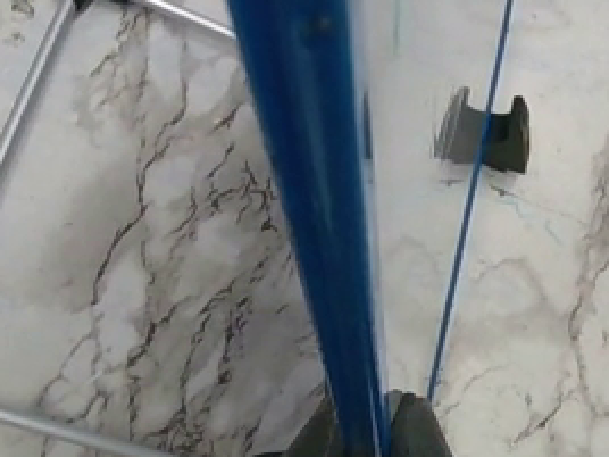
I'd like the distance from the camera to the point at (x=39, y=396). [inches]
Looks like 10.5 in.

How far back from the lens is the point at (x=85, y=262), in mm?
Depth: 283 mm.

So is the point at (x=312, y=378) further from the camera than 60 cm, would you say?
No

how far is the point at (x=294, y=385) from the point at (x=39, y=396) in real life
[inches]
It comes to 3.0 in.

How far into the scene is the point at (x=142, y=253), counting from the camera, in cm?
It's 29.0 cm away.

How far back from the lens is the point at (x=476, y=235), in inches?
Its depth is about 12.9 in.

